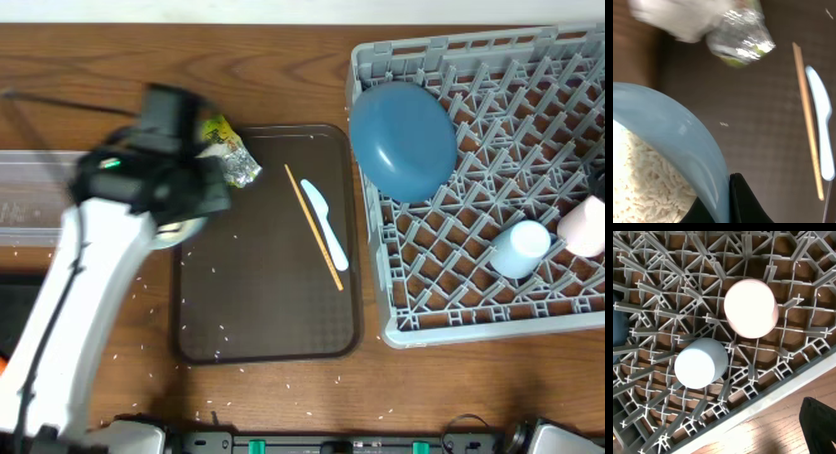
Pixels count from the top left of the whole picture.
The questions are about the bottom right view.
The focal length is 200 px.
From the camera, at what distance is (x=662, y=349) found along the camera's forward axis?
382mm

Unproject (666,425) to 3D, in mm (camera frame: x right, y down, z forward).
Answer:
(-117, 165, 388)

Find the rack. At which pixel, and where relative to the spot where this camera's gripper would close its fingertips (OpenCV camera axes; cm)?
(687, 262), offset (-5.6, -18.0, 26.5)

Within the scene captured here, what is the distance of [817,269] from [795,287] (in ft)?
0.128

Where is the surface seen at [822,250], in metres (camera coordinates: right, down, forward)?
(0.150, -0.143, 0.333)

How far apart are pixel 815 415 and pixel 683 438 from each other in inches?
14.32

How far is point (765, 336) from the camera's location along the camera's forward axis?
0.355m

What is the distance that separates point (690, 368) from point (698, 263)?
0.653 feet

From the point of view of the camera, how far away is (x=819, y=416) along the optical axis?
83 millimetres

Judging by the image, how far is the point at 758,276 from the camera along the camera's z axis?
1.139 ft

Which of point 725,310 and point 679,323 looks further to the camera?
point 679,323

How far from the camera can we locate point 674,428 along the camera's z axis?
0.332m

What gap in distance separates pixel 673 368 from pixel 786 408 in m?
0.215

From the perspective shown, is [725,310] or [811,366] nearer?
[725,310]

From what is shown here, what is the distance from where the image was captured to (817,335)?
288 millimetres

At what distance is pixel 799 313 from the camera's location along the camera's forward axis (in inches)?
13.54

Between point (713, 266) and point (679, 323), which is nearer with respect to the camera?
point (713, 266)

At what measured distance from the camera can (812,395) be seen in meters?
0.357
